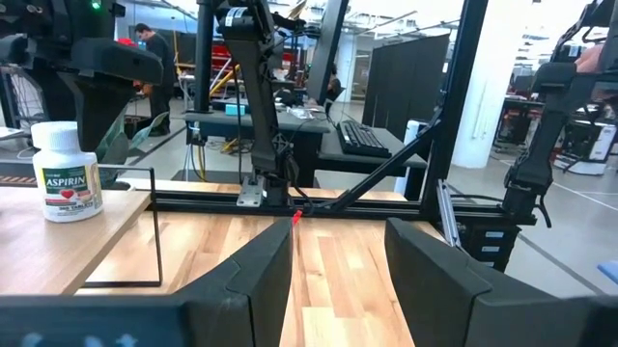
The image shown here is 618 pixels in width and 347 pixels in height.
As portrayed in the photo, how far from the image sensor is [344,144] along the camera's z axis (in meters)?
1.02

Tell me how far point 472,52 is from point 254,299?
69.4 centimetres

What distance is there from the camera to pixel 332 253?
56.8 centimetres

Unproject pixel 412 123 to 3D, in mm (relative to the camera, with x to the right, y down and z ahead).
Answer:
(577, -301, 1785)

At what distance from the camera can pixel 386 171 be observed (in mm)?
680

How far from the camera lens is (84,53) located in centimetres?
24.3

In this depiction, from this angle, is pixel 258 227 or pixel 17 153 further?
pixel 17 153

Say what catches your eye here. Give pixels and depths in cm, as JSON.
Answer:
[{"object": "aspirin bottle", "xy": [67, 178], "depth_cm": 29.5}]

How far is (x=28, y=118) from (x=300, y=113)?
3.95 metres

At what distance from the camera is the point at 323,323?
409 mm

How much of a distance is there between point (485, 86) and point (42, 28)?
13.787ft

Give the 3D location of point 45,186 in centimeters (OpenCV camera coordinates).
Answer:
(-25.2, 0.9, 29.3)

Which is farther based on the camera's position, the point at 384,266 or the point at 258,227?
the point at 258,227

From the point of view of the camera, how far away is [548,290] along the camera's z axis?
180.7 centimetres

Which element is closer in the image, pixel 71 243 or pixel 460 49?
pixel 71 243

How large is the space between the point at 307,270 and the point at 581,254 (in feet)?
8.73

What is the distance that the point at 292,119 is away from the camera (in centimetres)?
102.6

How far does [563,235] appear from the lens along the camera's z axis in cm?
250.6
